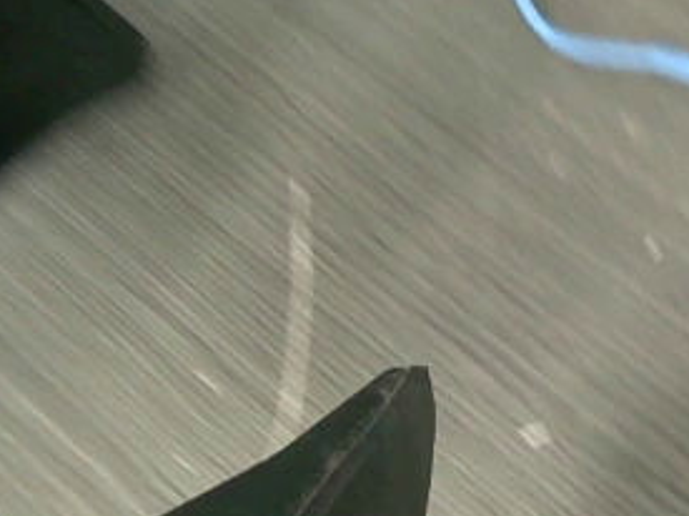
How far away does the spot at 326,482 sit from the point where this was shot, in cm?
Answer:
10.4
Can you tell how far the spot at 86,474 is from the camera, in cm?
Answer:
32.4
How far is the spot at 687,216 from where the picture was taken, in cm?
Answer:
27.4
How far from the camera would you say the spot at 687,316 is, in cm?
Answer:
27.0
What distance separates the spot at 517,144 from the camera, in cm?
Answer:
29.4
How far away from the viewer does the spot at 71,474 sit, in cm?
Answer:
32.6
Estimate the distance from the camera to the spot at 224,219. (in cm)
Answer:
32.2
